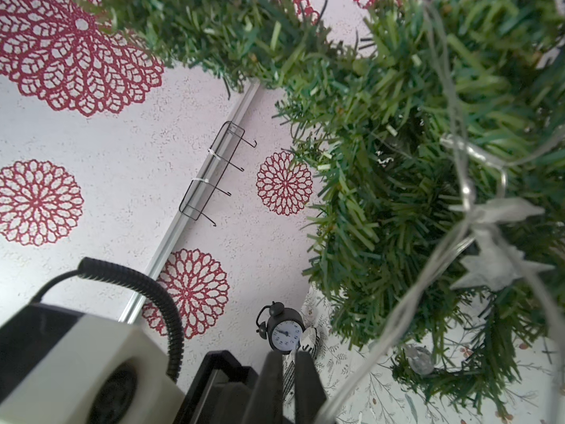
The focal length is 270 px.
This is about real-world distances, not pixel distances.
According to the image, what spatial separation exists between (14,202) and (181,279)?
0.368 metres

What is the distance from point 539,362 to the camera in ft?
0.809

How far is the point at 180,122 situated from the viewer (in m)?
0.675

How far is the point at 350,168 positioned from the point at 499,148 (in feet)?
0.201

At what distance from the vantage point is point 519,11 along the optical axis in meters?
0.083

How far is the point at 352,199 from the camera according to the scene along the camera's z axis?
0.134 m

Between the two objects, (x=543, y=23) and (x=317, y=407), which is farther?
(x=543, y=23)

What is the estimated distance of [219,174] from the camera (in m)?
0.684

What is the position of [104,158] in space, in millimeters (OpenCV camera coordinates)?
(-407, -114, 619)

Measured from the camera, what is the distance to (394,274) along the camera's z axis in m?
0.139

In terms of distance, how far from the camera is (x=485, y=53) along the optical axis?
0.298 feet

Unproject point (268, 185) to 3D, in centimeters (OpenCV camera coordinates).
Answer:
(-3.9, -7.0, 74.7)

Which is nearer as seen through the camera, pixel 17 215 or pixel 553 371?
pixel 553 371

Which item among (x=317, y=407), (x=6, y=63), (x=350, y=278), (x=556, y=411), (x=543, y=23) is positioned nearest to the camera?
(x=317, y=407)

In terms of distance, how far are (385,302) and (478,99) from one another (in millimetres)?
98

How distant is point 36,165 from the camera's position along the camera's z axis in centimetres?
57.9

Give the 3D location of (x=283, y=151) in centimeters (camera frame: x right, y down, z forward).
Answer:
(0.3, -16.0, 76.3)

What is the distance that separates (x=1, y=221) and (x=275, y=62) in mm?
728

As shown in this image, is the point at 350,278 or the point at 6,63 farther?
the point at 6,63

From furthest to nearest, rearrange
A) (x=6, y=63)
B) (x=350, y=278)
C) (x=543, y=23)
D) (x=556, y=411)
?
(x=6, y=63) → (x=556, y=411) → (x=350, y=278) → (x=543, y=23)

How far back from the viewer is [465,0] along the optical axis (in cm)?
9.2

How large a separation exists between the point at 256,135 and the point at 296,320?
0.460 meters

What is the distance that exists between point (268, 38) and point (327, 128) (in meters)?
0.049
